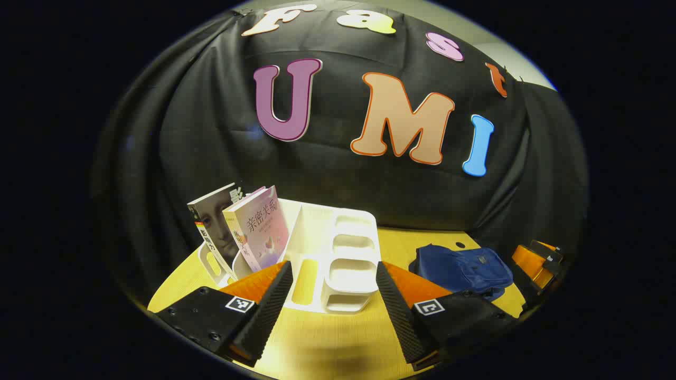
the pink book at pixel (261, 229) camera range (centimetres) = 30.5
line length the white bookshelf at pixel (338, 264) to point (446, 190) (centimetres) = 54.1
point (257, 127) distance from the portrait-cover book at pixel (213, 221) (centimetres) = 37.8
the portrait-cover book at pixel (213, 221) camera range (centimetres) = 25.5
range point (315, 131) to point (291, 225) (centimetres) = 31.5
